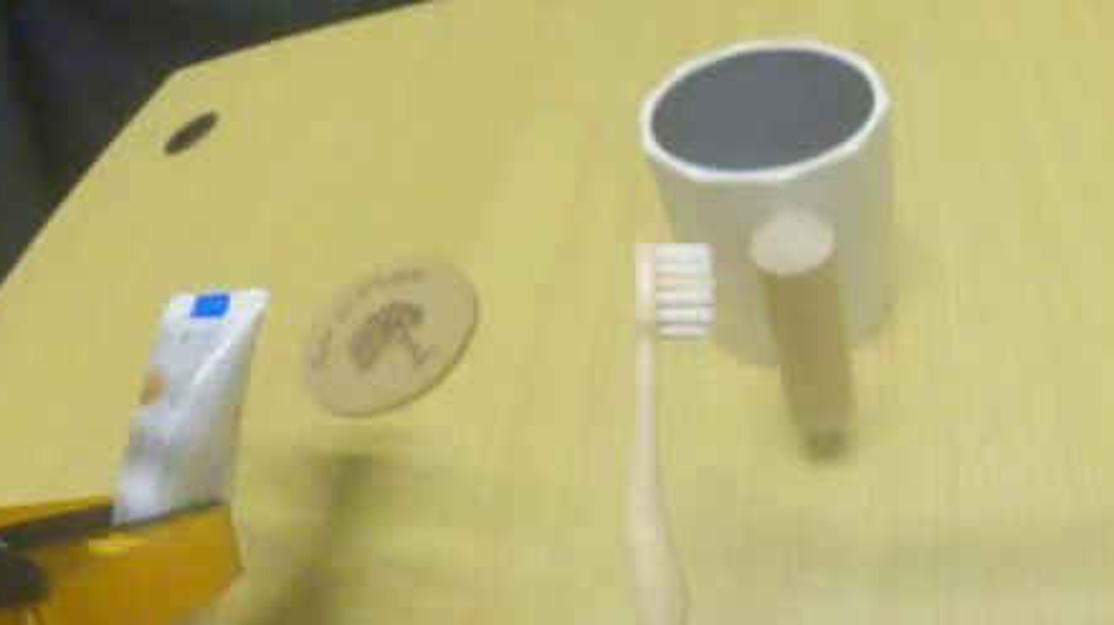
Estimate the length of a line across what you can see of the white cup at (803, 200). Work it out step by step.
True size ≈ 7.8 cm
Opposite edges: (666, 205), (889, 198)
Size in pixels = √((889 - 666)² + (205 - 198)²) = 223 px
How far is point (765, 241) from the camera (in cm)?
23.4
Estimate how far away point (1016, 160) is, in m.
0.369
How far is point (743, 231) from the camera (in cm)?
27.4
